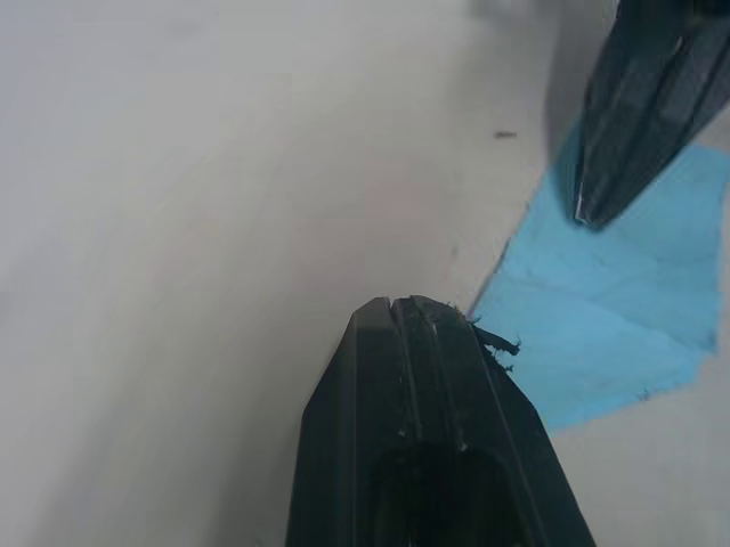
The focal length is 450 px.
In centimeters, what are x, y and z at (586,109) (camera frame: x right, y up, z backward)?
(5.3, 3.9, -10.7)

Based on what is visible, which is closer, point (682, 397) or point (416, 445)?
point (416, 445)

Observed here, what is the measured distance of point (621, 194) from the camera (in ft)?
0.330

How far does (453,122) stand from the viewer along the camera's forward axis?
131mm

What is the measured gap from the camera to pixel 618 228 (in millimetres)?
110

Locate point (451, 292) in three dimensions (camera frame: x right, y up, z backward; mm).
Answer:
(20, -5, -105)

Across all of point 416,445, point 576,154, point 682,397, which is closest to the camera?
point 416,445

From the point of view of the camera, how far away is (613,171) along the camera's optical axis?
4.01 inches

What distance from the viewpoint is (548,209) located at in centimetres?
11.5

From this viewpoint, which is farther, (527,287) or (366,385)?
(527,287)

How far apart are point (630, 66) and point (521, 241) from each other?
0.047m

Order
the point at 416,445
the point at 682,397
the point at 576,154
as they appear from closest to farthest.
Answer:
the point at 416,445, the point at 682,397, the point at 576,154

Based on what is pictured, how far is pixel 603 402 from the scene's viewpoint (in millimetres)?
90

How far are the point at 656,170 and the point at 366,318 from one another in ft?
0.249

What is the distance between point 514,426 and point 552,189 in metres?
0.078

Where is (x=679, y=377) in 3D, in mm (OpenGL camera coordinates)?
(65, -22, -92)

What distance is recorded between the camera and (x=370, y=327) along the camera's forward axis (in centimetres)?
7.4

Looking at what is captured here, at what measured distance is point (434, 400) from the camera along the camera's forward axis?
0.200 feet

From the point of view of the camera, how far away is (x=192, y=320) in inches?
4.11

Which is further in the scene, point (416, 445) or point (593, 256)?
point (593, 256)

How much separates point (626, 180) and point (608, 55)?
32 millimetres

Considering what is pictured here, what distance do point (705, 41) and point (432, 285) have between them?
8.1 centimetres

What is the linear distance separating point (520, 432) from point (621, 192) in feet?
0.224
